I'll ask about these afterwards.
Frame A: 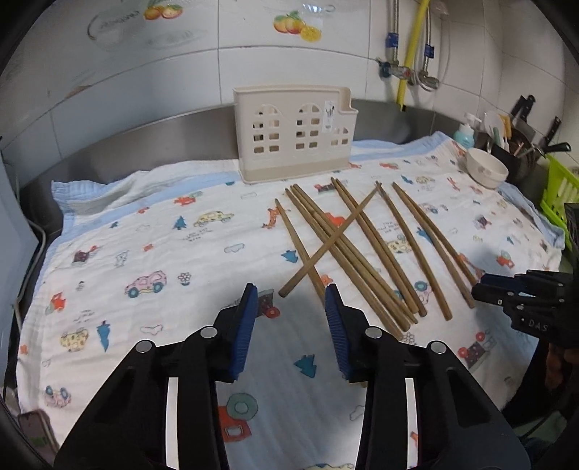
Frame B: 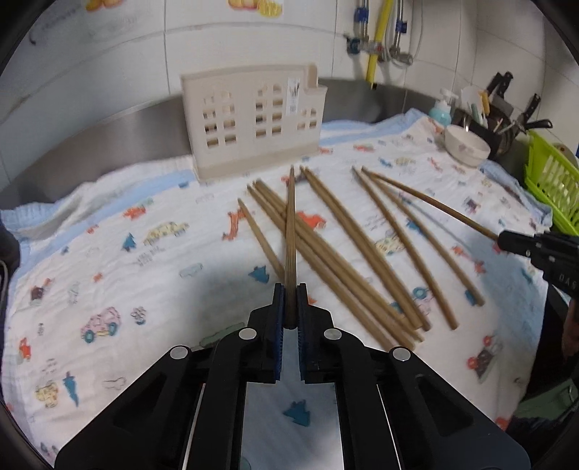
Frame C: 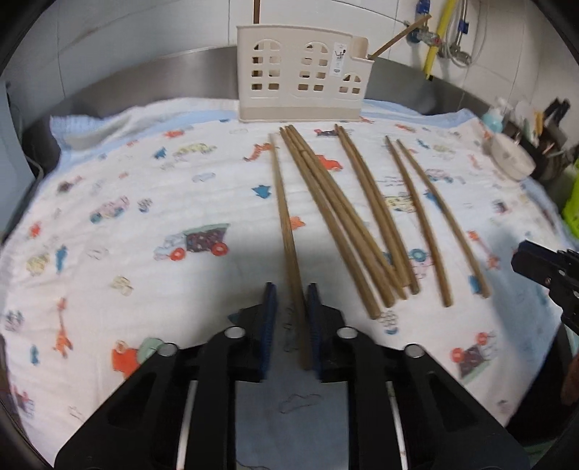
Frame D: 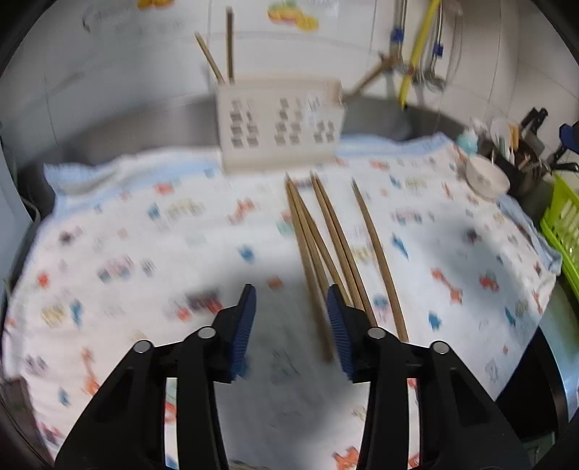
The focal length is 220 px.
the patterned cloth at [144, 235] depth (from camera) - 222 mm.
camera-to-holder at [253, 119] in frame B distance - 238 mm.
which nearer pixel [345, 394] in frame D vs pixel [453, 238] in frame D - Pixel [345, 394] in frame D.
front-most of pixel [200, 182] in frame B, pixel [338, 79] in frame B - Pixel [200, 182] in frame B.
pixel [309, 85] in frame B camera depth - 277 mm.
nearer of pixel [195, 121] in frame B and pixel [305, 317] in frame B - Pixel [305, 317] in frame B.
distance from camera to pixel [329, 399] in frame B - 109 mm.
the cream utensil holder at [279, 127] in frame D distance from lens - 283 mm.
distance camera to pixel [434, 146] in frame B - 426 mm.
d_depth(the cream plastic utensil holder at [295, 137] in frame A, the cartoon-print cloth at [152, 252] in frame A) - 83 mm.
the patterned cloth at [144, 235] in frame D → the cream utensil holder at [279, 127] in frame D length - 223 mm.
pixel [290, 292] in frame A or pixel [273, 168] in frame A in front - Pixel [290, 292] in frame A.
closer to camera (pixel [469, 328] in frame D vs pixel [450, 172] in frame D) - Pixel [469, 328] in frame D.
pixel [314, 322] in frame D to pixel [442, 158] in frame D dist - 523 mm.
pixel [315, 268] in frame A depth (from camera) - 210 mm.
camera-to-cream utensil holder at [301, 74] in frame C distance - 234 mm.
